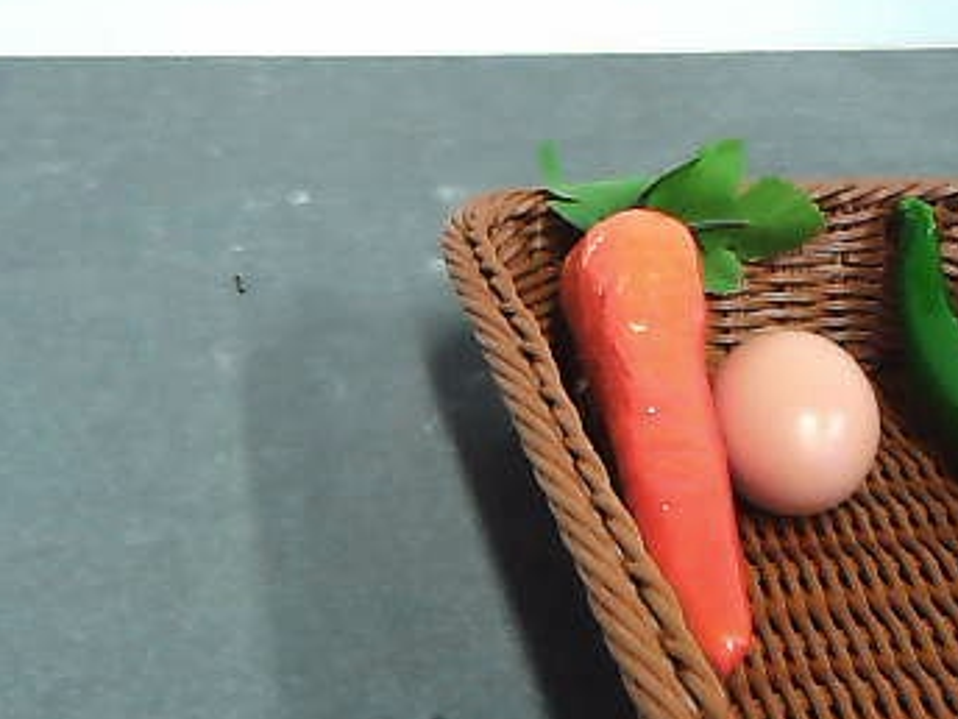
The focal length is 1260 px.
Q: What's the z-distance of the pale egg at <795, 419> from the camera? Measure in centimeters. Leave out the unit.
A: 32
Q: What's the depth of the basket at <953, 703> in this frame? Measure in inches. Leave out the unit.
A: 11
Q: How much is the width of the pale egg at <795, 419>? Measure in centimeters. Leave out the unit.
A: 4
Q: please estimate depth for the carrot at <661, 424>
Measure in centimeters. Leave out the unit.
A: 31
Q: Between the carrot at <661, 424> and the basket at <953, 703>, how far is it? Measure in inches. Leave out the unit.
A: 4
